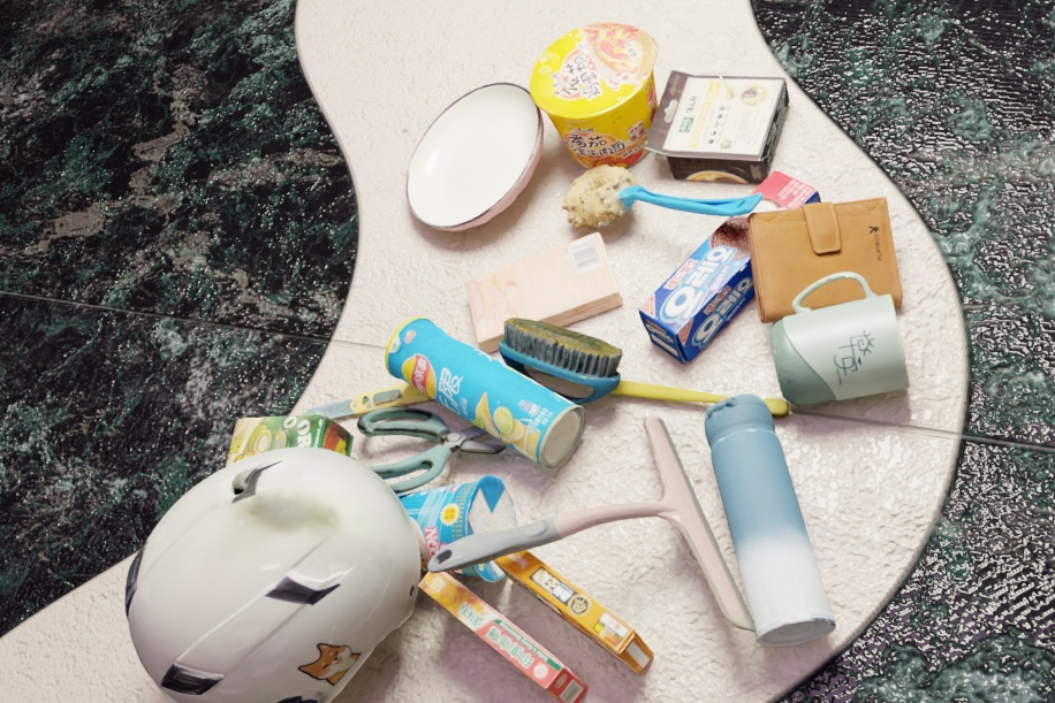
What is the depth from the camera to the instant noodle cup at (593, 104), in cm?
116.9
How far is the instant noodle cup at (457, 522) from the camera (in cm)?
99.5
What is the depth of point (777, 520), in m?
0.868
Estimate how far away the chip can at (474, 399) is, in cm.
105.2
